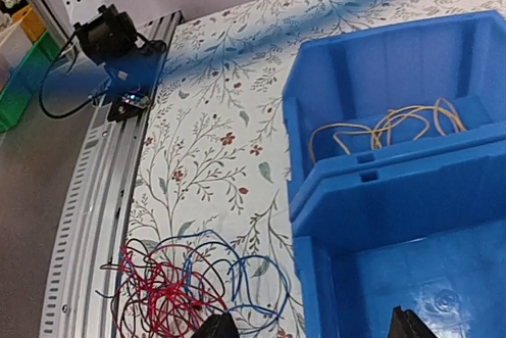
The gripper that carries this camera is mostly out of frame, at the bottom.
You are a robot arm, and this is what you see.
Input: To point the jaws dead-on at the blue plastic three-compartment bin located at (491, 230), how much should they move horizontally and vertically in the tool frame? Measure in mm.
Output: The gripper should go 169 mm to the right and 98 mm down.
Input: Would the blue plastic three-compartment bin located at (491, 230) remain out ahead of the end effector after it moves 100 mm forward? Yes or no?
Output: yes
